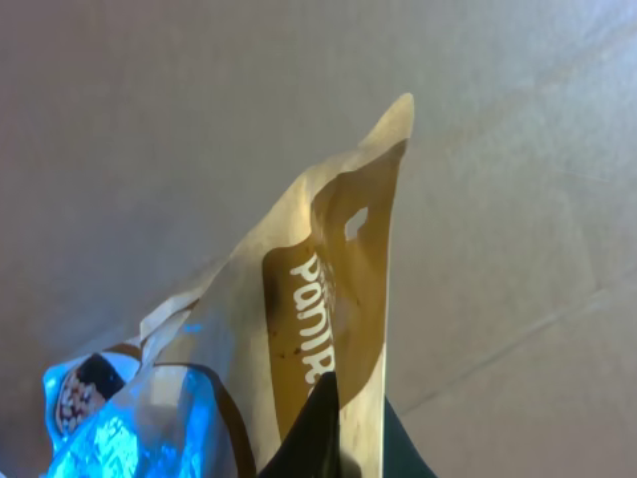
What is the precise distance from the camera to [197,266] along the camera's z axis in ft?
0.855

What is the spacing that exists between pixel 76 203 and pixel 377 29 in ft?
0.649

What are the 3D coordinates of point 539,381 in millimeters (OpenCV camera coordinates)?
(143, 93, 267)

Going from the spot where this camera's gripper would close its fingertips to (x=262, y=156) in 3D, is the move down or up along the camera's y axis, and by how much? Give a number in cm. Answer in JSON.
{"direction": "up", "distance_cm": 8.2}

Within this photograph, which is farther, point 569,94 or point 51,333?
point 51,333

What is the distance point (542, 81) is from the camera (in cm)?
23.7

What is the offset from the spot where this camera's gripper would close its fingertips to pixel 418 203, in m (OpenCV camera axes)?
(0.052, -0.055, 0.158)

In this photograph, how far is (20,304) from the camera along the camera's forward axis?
0.264 metres

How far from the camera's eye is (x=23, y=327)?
0.873ft

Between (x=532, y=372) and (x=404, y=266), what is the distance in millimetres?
110

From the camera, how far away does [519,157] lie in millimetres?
244

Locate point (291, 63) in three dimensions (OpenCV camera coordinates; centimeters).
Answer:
(-1.5, -10.0, 24.5)

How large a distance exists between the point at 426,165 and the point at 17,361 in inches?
10.55

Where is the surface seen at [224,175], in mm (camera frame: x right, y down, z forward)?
(-53, -36, 254)

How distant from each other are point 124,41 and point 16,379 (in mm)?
207

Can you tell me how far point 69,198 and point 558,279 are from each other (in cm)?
29.3

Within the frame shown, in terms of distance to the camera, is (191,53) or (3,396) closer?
(191,53)

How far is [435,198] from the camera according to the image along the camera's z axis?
0.825ft

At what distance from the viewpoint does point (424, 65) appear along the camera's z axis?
239 millimetres

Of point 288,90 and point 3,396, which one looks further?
point 3,396

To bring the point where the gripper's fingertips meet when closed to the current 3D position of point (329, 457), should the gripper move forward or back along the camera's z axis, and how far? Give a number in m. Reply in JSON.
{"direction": "back", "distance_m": 0.032}

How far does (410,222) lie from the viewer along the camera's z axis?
0.255 meters

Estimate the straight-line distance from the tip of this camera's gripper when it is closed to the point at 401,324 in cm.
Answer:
17.8

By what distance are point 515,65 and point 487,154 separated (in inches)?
2.06

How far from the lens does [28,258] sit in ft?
0.856
